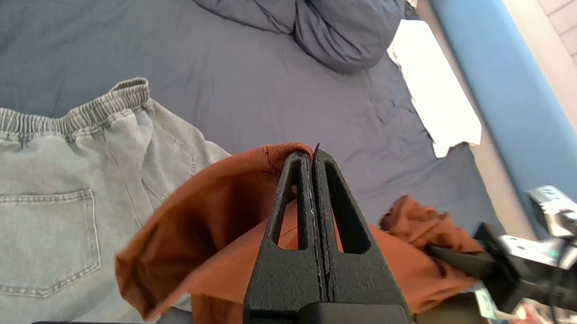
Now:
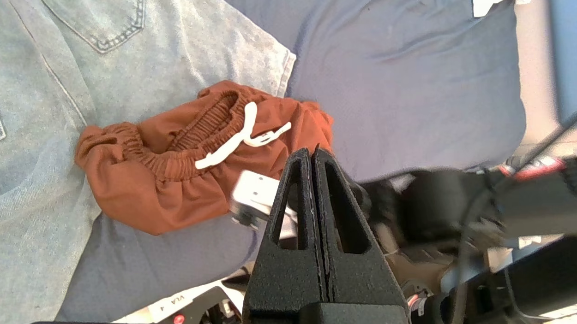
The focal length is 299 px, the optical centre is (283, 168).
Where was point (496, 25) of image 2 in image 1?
[457, 162]
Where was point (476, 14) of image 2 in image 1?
[437, 155]
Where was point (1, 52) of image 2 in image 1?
[111, 210]
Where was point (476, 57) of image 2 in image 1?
[446, 188]
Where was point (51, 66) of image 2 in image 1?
[137, 217]
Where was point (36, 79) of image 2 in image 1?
[126, 226]
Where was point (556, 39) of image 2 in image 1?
[509, 171]
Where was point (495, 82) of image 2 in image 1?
[469, 207]
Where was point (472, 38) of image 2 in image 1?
[439, 173]
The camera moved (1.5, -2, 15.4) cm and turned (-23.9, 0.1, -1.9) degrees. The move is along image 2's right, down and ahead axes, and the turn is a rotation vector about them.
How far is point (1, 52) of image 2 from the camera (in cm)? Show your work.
In image 1: (111, 210)
Lens distortion: small
Corrected for the turn = (111, 210) rotated by (23.9, -0.1, 1.9) degrees = (105, 77)
Shift in x = 105 − 1 = 104 px
Pixels from centre = 105 − 283 = -178 px
Depth = (focal length × move right − pixels from centre × move ahead) / shift = (299 × 1.5 − (-178) × 15.4) / 104 = (448.5 − (-2741.2)) / 104 = 3189.7 / 104 = 30.7 cm
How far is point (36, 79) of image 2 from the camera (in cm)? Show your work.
In image 1: (126, 226)
Lens distortion: small
Corrected for the turn = (126, 226) rotated by (23.9, -0.1, 1.9) degrees = (124, 94)
Shift in x = 124 − 36 = 88 px
Pixels from centre = 124 − 283 = -159 px
Depth = (focal length × move right − pixels from centre × move ahead) / shift = (299 × 1.5 − (-159) × 15.4) / 88 = (448.5 − (-2448.6)) / 88 = 2897.1 / 88 = 32.9 cm
